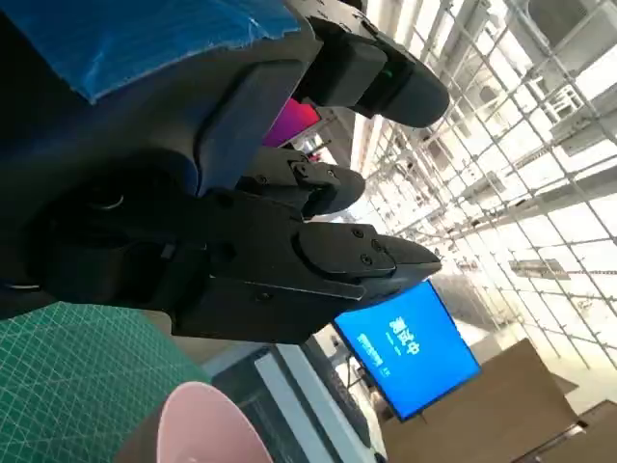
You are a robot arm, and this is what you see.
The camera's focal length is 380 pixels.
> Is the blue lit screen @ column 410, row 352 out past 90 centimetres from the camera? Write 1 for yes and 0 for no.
1
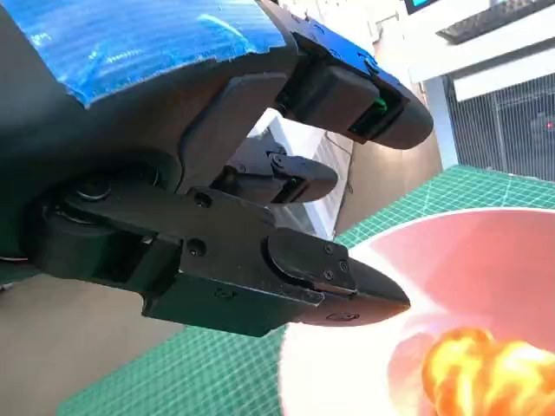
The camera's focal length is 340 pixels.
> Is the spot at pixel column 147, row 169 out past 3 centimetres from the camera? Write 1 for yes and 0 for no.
1
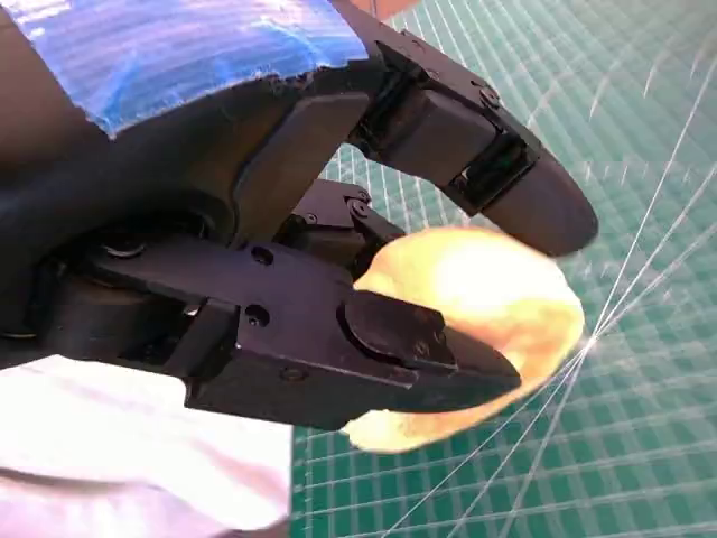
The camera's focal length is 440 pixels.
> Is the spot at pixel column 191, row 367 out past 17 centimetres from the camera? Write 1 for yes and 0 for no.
0
